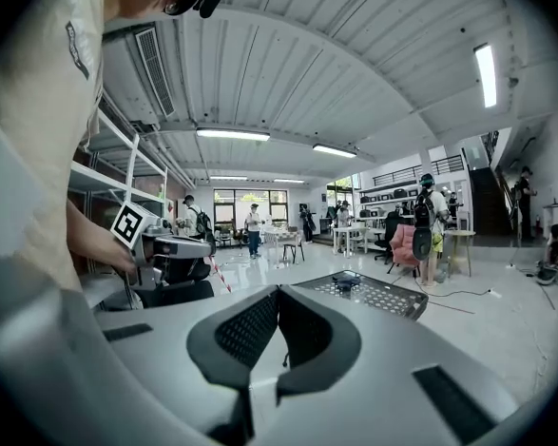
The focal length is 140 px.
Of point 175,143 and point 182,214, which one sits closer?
point 175,143

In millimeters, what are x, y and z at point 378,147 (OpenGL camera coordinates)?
(2550, 1910, -2937)

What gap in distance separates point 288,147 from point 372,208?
2861mm

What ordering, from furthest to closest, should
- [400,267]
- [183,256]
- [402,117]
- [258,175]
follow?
1. [258,175]
2. [400,267]
3. [402,117]
4. [183,256]

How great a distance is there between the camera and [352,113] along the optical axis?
1901mm

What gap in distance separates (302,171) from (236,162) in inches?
85.12

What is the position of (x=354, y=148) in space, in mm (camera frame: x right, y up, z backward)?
(1866, 1842, -3060)

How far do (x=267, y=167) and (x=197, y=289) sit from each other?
387.9 cm

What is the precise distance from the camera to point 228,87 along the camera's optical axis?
4.527 ft

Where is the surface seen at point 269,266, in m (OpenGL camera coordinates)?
(-0.217, -0.992, -3.186)

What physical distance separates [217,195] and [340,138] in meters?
4.287

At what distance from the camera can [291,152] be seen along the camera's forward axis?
11.206 feet

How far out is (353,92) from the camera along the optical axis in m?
1.448

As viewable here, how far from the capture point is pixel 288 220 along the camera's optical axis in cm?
505.2

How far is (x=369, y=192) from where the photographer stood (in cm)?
365.3

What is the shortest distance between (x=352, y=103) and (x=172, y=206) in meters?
3.446

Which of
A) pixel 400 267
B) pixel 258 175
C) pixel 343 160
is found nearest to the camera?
pixel 400 267

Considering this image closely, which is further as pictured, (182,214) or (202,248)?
(182,214)

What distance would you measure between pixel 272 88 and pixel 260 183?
3534mm

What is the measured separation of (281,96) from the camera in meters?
1.647

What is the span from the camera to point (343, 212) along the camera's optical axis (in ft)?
12.223

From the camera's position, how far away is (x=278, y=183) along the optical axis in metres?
5.021

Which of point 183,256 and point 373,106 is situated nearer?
point 183,256
